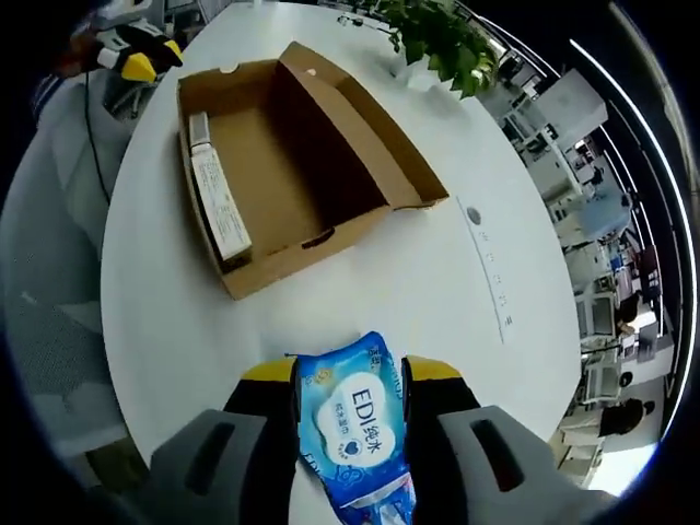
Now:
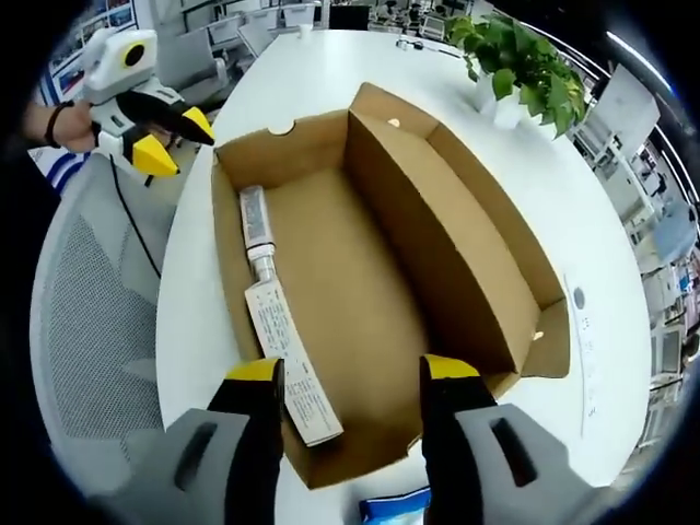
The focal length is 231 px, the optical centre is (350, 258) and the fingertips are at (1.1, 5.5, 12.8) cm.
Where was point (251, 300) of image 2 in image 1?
[195, 160]
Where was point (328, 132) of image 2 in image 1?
[261, 74]
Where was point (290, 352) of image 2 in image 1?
[218, 188]
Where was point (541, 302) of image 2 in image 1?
[423, 194]
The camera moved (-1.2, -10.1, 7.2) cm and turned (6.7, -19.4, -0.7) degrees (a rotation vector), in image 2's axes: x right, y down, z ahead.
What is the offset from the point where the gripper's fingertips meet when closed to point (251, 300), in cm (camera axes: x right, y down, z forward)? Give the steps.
In image 1: (195, 160)
Lens distortion: too large to triangulate
Estimated depth ≈ 15.0 cm
Right of the camera ≈ -7.0 cm
Down from the camera ≈ 2.9 cm
From the fingertips = (right, down, depth) - fingertips = (-7.0, 2.9, 15.0) - (1.1, 5.5, 12.8) = (-8.1, -2.6, 2.2) cm
Would the fingertips close on that exact spot? no
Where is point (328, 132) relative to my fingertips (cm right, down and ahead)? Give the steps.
In image 1: (261, 74)
Lens distortion: too large to triangulate
Estimated depth ≈ 23.0 cm
Right of the camera ≈ -2.5 cm
Down from the camera ≈ -14.1 cm
From the fingertips = (right, down, depth) - fingertips = (-2.5, -14.1, 23.0) - (1.1, 5.5, 12.8) = (-3.6, -19.6, 10.2) cm
Would the fingertips close on that exact spot? no
